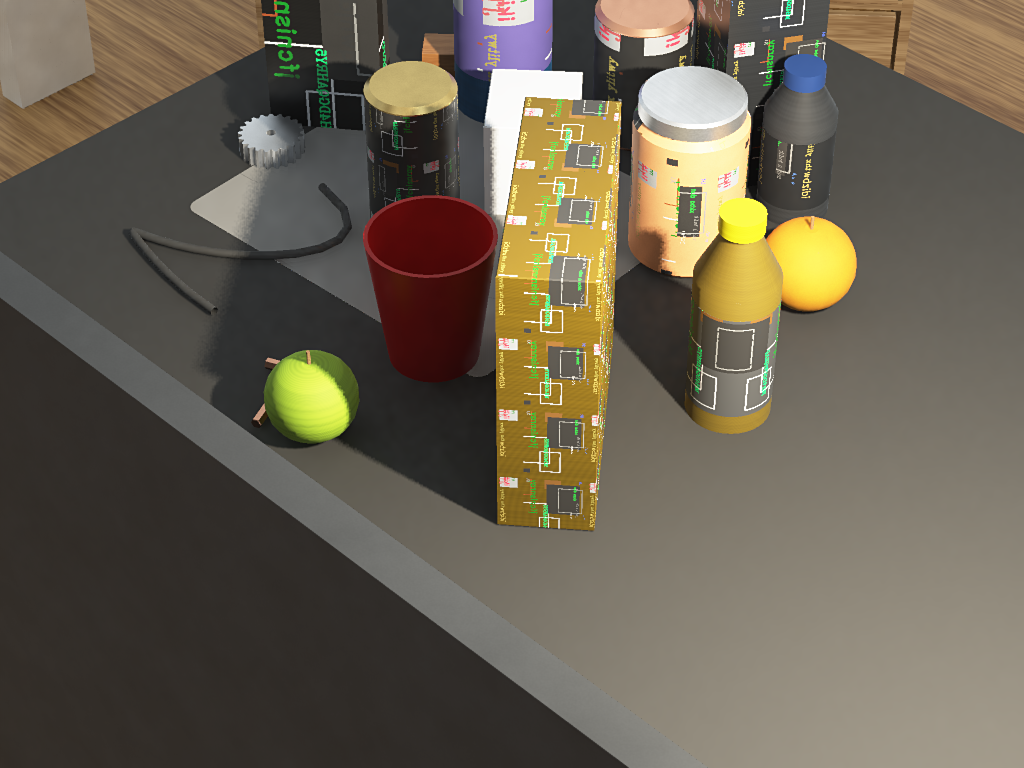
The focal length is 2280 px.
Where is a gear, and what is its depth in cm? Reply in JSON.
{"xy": [271, 141], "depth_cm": 172.5}
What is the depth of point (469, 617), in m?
0.874
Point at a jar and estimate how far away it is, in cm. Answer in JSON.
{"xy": [685, 164], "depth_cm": 155.4}
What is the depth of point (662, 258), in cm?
161.2
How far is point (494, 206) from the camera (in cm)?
167.7
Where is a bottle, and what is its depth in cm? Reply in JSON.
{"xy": [734, 323], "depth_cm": 144.1}
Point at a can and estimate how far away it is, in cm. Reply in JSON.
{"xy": [411, 133], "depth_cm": 158.2}
